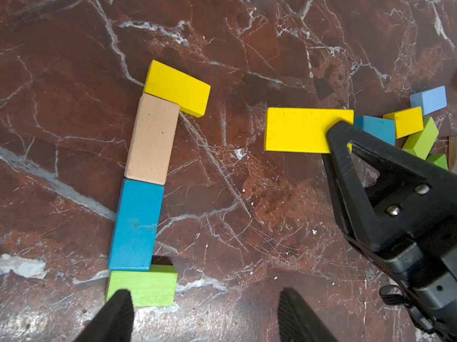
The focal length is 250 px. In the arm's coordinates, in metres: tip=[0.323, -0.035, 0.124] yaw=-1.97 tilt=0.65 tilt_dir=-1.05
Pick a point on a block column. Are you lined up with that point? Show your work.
Block column: at (138, 224)
Going straight down, the gripper lands at: (150, 238)
Error right in the picture ≈ -0.009 m
Error up in the picture ≈ 0.010 m
Picture right, in the arm's axes = (cos(yaw), sin(yaw)) = (cos(-1.97), sin(-1.97)) = (-0.389, -0.921)
Picture up, in the arm's axes = (-sin(yaw), cos(yaw)) = (0.921, -0.389)
Move = error right × picture right + error up × picture up = -0.009 × (-0.389, -0.921) + 0.010 × (0.921, -0.389) = (0.013, 0.004) m
Goal = tip + move = (0.323, -0.035) + (0.013, 0.004) = (0.336, -0.031) m
Distance to move = √(0.013² + 0.004²) = 0.014 m
Lined up (within 0.02 m)? 0.014 < 0.02, so yes
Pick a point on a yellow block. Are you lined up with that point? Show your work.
Yellow block: at (293, 131)
Going straight down, the gripper lands at: (150, 238)
Error right in the picture ≈ 0.093 m
Error up in the picture ≈ 0.074 m
Picture right, in the arm's axes = (cos(yaw), sin(yaw)) = (cos(-1.97), sin(-1.97)) = (-0.389, -0.921)
Picture up, in the arm's axes = (-sin(yaw), cos(yaw)) = (0.921, -0.389)
Move = error right × picture right + error up × picture up = 0.093 × (-0.389, -0.921) + 0.074 × (0.921, -0.389) = (0.032, -0.114) m
Goal = tip + move = (0.323, -0.035) + (0.032, -0.114) = (0.355, -0.149) m
Distance to move = √(0.032² + (-0.114)²) = 0.118 m
Lined up (within 0.02 m)? 0.118 ≥ 0.02, so no
